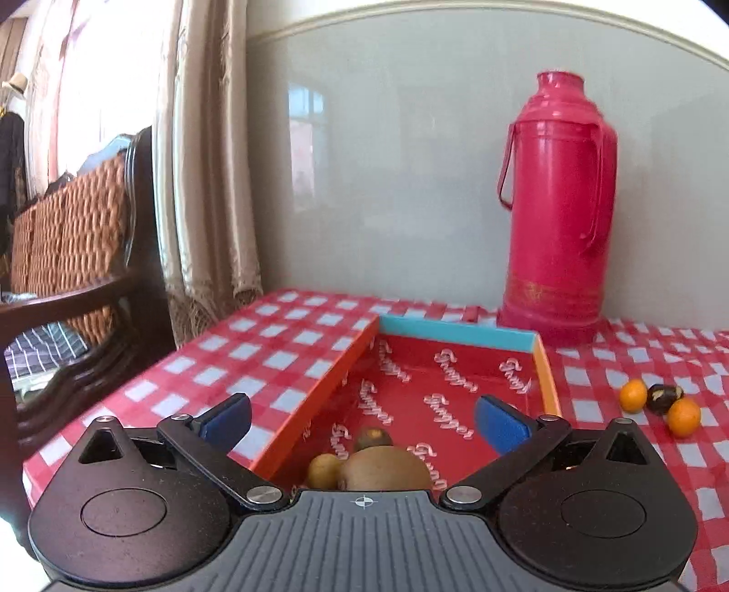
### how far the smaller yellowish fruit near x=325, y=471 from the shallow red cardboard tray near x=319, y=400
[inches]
about 2.2 in

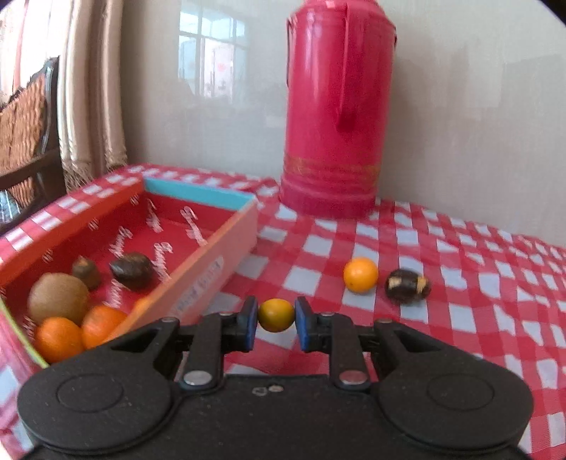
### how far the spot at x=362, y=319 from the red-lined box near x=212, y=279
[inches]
about 5.1 in

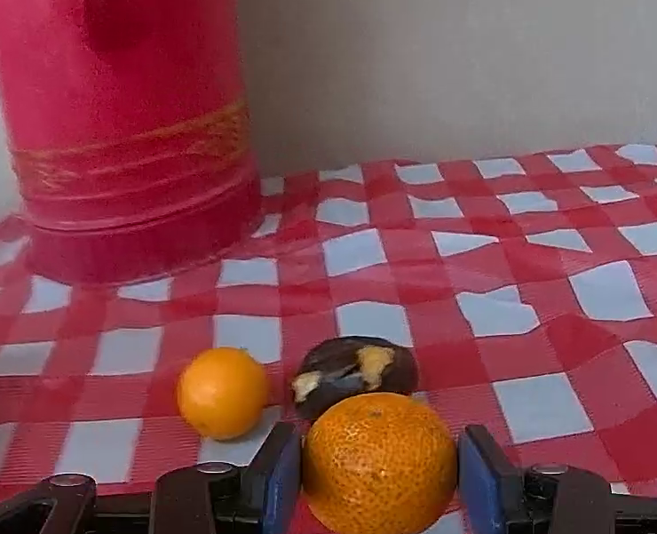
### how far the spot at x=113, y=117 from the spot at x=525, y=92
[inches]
about 12.0 in

